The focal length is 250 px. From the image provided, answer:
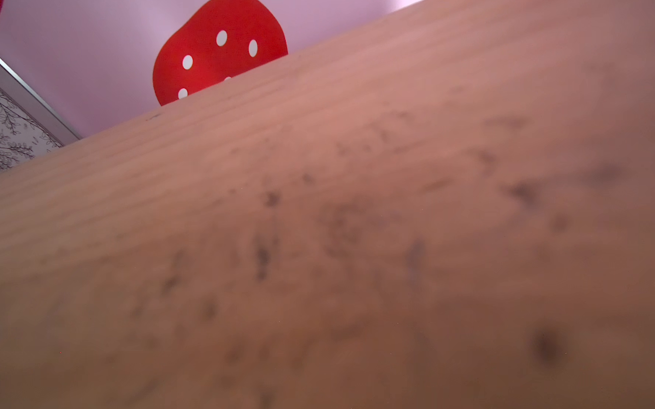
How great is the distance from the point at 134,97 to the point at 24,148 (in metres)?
0.112

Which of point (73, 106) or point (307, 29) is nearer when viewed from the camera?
point (307, 29)

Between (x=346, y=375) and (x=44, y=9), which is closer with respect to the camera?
(x=346, y=375)

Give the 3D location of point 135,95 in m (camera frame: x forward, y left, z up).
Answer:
(0.296, 0.228, 0.120)

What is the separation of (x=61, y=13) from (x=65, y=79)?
0.065 meters

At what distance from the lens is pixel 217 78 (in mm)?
294

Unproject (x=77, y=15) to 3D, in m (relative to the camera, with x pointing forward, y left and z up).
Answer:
(0.246, 0.245, 0.173)

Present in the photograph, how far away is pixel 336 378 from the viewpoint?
0.057 feet

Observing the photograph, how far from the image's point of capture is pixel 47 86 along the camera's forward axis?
279 mm

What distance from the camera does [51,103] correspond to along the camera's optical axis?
0.952 ft

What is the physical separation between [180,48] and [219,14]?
56 mm

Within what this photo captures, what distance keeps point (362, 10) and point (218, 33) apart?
15.1 cm

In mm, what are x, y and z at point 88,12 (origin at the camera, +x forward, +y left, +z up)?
(246, 234, 176)

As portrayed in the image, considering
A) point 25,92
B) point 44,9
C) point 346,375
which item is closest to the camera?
point 346,375

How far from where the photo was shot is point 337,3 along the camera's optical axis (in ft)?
0.853

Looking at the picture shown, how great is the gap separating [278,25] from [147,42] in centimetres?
13.9

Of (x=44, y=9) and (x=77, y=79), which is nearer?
(x=44, y=9)

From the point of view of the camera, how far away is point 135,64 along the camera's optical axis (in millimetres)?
277

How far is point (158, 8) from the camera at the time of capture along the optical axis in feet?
0.818

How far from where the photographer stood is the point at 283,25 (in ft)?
0.880

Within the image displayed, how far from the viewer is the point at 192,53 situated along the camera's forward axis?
0.276m

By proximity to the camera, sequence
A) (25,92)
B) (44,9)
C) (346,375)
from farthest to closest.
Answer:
(25,92) > (44,9) > (346,375)

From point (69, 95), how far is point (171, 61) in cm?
13.2
